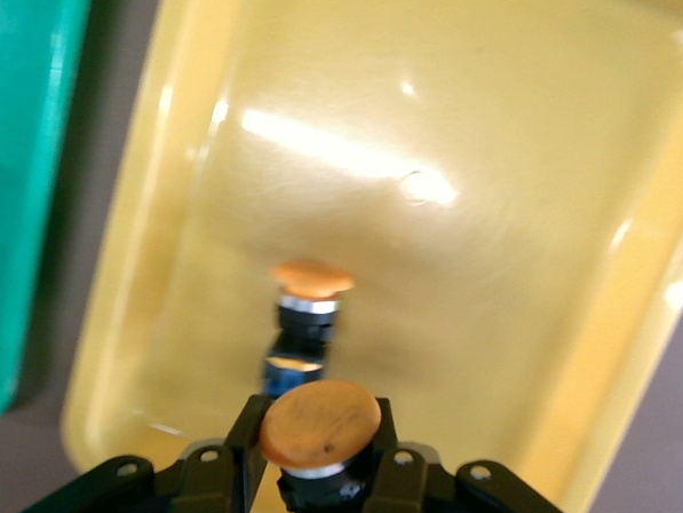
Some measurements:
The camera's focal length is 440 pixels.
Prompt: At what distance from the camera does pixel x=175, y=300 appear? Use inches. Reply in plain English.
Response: The z-distance from the camera to pixel x=175, y=300 is 9.3 inches.

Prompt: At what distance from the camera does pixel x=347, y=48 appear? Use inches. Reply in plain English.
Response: The z-distance from the camera to pixel x=347, y=48 is 8.5 inches.

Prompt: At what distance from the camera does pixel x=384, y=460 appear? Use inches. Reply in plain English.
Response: The z-distance from the camera to pixel x=384, y=460 is 4.5 inches.

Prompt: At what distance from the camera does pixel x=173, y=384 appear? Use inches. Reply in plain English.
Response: The z-distance from the camera to pixel x=173, y=384 is 9.6 inches.

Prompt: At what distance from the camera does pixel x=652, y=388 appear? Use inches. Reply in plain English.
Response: The z-distance from the camera to pixel x=652, y=388 is 9.3 inches.

